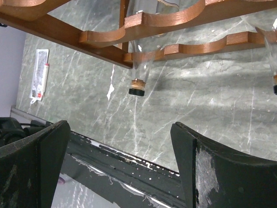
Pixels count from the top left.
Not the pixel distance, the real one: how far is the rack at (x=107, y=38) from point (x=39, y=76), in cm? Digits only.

46.2

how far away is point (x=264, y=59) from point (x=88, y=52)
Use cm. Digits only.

26.3

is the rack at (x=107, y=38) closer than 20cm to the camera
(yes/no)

no

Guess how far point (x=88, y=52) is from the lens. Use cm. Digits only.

30.3

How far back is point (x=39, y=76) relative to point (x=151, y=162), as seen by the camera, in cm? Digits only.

25.7

